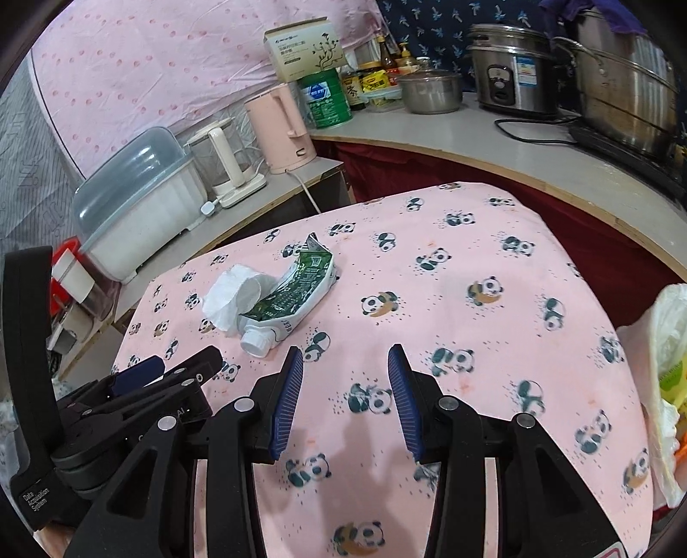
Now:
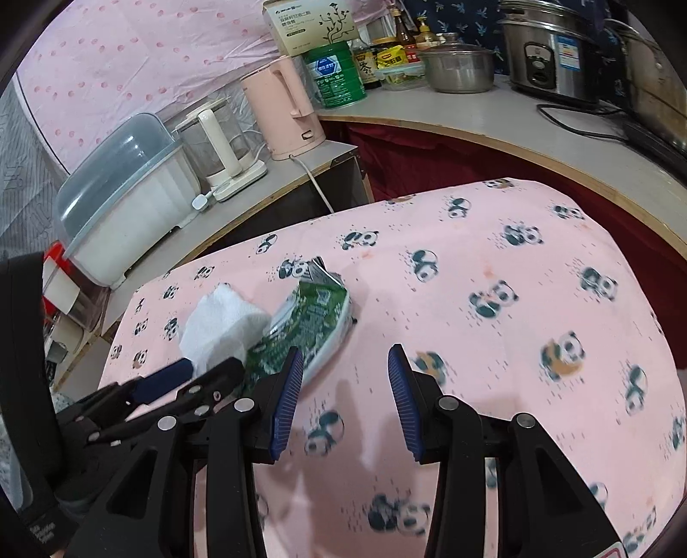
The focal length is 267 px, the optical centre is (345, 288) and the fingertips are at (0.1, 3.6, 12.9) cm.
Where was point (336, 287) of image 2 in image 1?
[325, 253]
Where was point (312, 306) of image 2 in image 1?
[308, 268]
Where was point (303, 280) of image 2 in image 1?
[302, 250]
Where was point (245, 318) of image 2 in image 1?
[259, 282]
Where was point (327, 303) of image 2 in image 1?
[318, 265]
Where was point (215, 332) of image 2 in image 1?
[233, 294]
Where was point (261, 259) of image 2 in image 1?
[267, 246]
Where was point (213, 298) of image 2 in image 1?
[231, 273]
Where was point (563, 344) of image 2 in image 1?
[485, 284]
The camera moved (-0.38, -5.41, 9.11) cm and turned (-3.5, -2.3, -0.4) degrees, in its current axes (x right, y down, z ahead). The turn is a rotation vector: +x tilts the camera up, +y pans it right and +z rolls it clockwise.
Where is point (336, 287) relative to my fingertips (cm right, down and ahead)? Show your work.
Match in image 1: (325, 253)
Lens distortion: small
With the camera's turn undone = (325, 253) rotated by (3.5, 2.3, 0.4) degrees = (336, 236)
Parallax in y = 236 - 287 = -51 px
Pixels from centre = 236 - 288 = -52 px
Depth = (focal length * move down - pixels from centre * move ahead) / parallax = (267 * (-5.41) - (-52) * 9.11) / (-51) = (-1444.47 - (-473.72)) / (-51) = -970.75 / (-51) = 19.0 cm
Right of the camera = (x - centre x) * depth / focal length = (336 - 345) * 19.0 / 267 = -0.6 cm
Down from the camera = (y - centre y) * depth / focal length = (287 - 288) * 19.0 / 267 = -0.1 cm
From the fingertips = (right, down, depth) - fingertips = (-0.6, -0.1, 19.0) - (0.1, 3.6, 12.9) = (-0.7, -3.7, 6.1) cm
Would the fingertips close on that exact spot? no
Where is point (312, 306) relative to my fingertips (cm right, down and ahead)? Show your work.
Match in image 1: (308, 268)
Lens distortion: small
With the camera's turn undone = (308, 268) rotated by (3.5, 2.3, 0.4) degrees = (319, 251)
Parallax in y = 251 - 306 = -55 px
Pixels from centre = 251 - 288 = -37 px
Depth = (focal length * move down - pixels from centre * move ahead) / parallax = (267 * (-5.41) - (-37) * 9.11) / (-55) = (-1444.47 - (-337.07)) / (-55) = -1107.4 / (-55) = 20.1 cm
Right of the camera = (x - centre x) * depth / focal length = (312 - 345) * 20.1 / 267 = -2.5 cm
Down from the camera = (y - centre y) * depth / focal length = (306 - 288) * 20.1 / 267 = 1.4 cm
From the fingertips = (right, down, depth) - fingertips = (-2.5, 1.4, 20.1) - (0.1, 3.6, 12.9) = (-2.6, -2.2, 7.2) cm
Would the fingertips close on that exact spot? no
